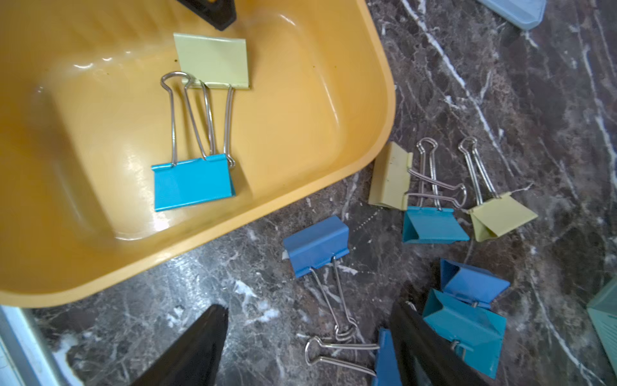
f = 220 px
Along the camera's viewing axis, the point at [350, 139] is 18.4 cm out.
Along the camera's viewing axis, the point at [400, 208] is 19.3 cm out.
Along the camera's viewing axis, the point at [364, 83] is 15.6 cm out.
Along the camera's viewing axis, the point at [454, 123] is 22.6 cm out.
Along the camera's viewing axis, the point at [385, 317] is 20.0 cm out.
Along the camera's viewing axis, the point at [259, 32] is 19.0 cm out.
In camera coordinates, the point at [335, 239] has a depth of 17.3 cm.
